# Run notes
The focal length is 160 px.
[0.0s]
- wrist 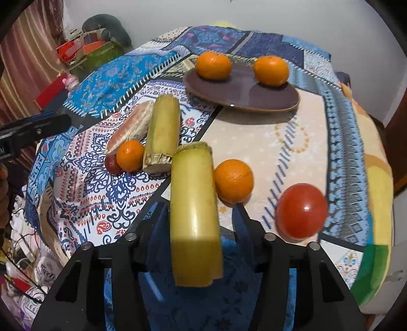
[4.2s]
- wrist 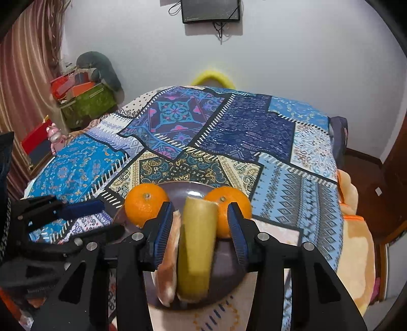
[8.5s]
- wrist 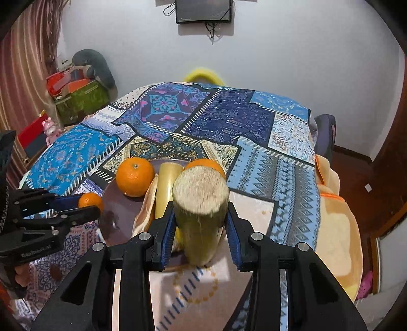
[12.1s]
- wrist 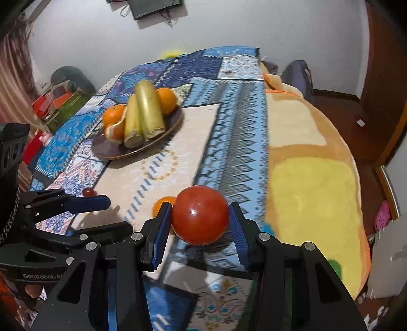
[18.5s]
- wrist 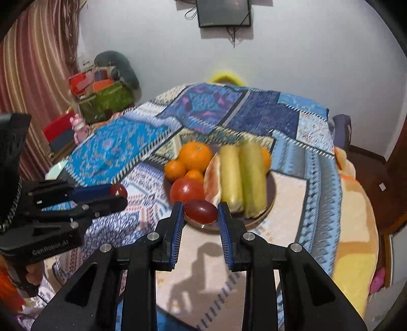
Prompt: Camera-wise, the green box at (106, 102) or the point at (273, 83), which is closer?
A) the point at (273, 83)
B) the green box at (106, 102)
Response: A)

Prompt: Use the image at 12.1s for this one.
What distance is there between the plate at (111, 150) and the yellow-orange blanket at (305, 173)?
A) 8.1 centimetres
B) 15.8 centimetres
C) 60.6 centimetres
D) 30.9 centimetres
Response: D)

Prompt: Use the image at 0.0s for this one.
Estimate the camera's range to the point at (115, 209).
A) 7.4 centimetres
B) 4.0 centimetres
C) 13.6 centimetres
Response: C)

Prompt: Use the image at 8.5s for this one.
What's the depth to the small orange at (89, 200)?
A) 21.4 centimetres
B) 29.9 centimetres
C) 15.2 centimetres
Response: C)

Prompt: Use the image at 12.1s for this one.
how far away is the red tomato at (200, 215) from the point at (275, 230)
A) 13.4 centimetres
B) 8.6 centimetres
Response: B)

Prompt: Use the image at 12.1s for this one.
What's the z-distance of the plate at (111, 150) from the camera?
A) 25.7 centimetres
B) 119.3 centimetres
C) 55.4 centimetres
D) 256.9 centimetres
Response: A)

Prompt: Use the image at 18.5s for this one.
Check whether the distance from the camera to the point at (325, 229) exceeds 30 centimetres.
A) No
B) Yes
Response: A)

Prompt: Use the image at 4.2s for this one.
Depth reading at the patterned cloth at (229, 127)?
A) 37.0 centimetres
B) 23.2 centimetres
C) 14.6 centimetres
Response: A)

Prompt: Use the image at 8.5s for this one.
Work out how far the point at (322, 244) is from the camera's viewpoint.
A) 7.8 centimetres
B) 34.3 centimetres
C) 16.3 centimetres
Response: C)

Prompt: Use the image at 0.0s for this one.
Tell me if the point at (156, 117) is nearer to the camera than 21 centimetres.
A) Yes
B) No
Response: A)

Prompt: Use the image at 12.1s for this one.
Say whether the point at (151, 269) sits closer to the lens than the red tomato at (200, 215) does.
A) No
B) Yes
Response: B)

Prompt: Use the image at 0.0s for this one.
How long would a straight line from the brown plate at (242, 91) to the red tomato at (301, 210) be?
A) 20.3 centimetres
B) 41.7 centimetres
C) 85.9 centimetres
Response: A)

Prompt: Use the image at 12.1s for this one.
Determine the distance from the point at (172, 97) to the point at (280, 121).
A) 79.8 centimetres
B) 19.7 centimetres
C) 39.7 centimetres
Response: B)

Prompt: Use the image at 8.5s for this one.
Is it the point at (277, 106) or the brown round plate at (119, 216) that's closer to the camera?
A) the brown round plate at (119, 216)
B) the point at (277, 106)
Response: A)

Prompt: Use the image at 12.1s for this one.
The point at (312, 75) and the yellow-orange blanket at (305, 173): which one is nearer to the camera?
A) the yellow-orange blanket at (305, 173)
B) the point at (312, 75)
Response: A)

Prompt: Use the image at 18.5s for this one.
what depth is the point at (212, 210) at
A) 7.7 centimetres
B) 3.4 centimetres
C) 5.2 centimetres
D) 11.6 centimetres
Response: D)

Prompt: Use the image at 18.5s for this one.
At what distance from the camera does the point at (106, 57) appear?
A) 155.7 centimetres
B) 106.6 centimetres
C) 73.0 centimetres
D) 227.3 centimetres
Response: B)

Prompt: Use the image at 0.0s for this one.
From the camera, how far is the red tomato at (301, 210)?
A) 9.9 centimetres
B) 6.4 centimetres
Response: A)

